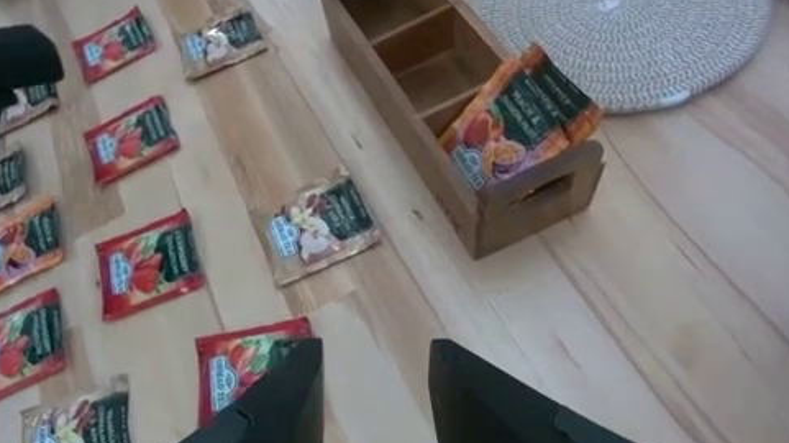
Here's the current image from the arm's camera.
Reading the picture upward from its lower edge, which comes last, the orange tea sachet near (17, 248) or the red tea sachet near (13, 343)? The orange tea sachet.
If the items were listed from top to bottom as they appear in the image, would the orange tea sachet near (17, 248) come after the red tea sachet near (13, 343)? No.
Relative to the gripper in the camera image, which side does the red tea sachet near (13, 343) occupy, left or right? Left.
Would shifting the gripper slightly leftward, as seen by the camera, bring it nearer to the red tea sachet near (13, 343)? Yes.
